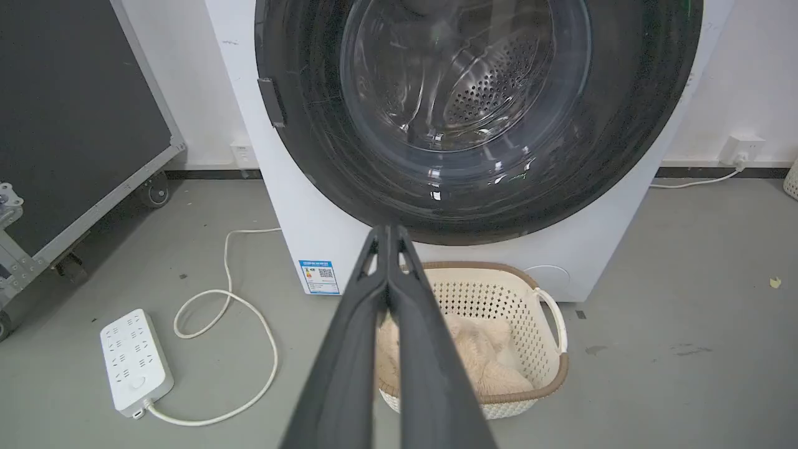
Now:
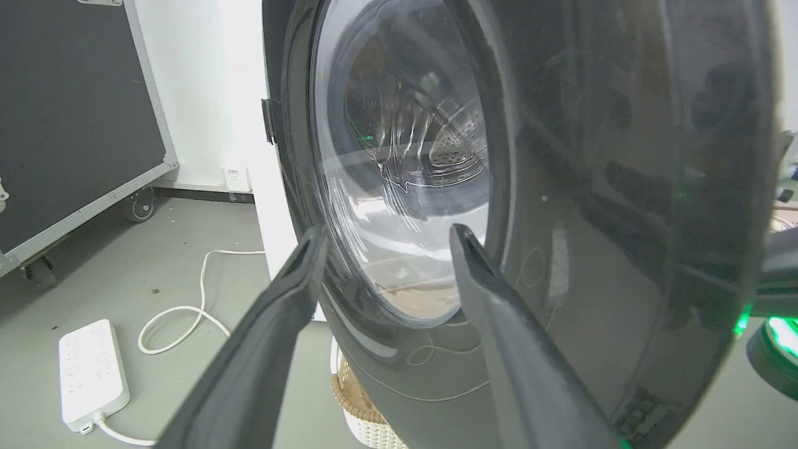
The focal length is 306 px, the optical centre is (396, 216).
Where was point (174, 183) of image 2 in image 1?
[185, 165]
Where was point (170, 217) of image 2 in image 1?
[186, 200]
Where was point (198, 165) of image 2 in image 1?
[206, 144]
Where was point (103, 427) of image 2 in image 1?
[153, 412]
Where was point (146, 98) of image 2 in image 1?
[142, 80]
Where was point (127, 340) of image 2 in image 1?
[163, 327]
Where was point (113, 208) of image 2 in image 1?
[129, 197]
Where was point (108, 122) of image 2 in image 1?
[108, 111]
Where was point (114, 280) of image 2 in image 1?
[142, 268]
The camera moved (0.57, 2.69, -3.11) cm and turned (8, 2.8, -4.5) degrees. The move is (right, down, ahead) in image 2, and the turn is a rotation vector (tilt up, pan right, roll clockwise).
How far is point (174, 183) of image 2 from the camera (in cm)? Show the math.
Same point in image 1: (185, 165)
Lens distortion: small
Without the rotation = (185, 165) rotated by (-8, -2.8, 4.5) degrees = (169, 190)
Parallax in y = 190 - 183 = 7 px, too small to triangulate
Depth ≈ 120.4 cm
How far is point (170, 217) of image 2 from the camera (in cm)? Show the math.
Same point in image 1: (186, 200)
Lens distortion: small
Without the rotation = (186, 200) rotated by (-8, -2.8, 4.5) degrees = (164, 225)
Parallax in y = 225 - 217 = 8 px, too small to triangulate
Depth ≈ 111.1 cm
